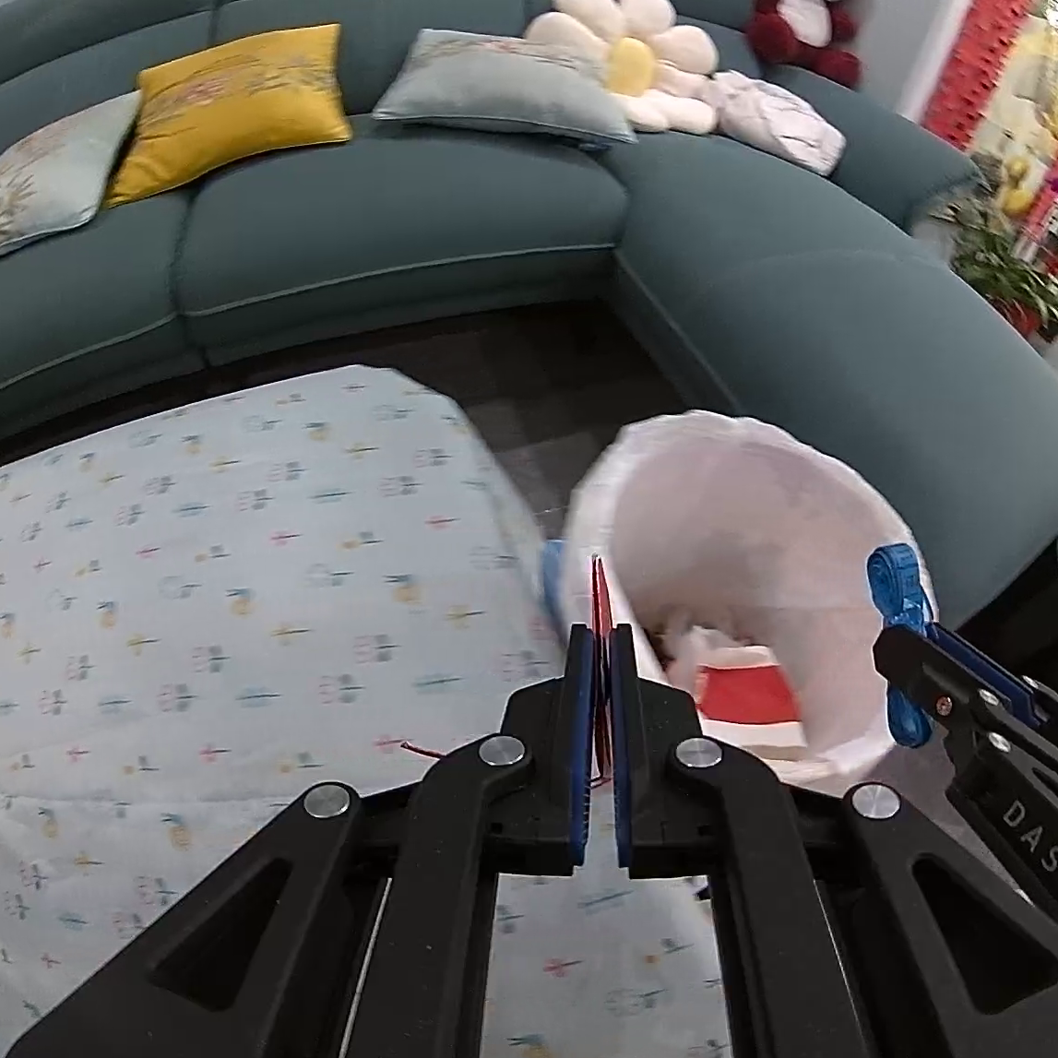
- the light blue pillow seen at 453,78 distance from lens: 72.2 cm
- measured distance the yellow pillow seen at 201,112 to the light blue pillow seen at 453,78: 42.4 cm
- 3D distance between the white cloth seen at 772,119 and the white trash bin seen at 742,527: 115.7 cm
